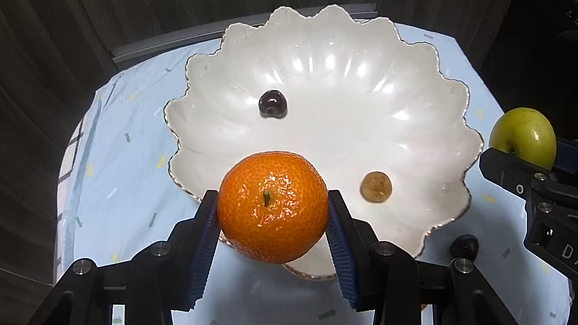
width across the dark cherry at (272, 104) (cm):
3.0
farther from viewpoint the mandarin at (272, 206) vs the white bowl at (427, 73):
white bowl
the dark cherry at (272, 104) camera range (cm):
28.3
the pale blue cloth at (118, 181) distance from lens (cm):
26.6
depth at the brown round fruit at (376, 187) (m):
0.220
